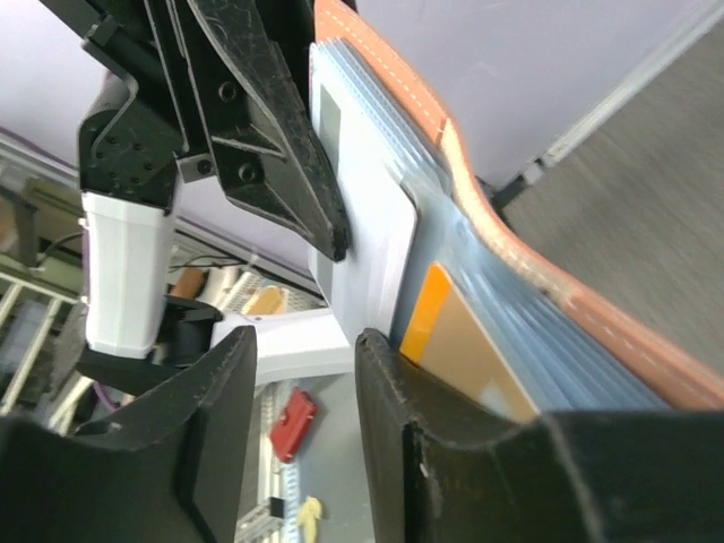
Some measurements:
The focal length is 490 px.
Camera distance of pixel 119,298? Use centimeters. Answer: Approx. 35.7 cm.
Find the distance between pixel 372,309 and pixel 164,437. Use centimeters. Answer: Approx. 7.9 cm.
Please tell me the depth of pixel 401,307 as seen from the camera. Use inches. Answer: Approx. 4.7 in.
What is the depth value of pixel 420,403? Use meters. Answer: Approx. 0.087 m.
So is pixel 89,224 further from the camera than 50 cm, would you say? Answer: No.
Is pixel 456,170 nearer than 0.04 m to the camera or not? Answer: No.
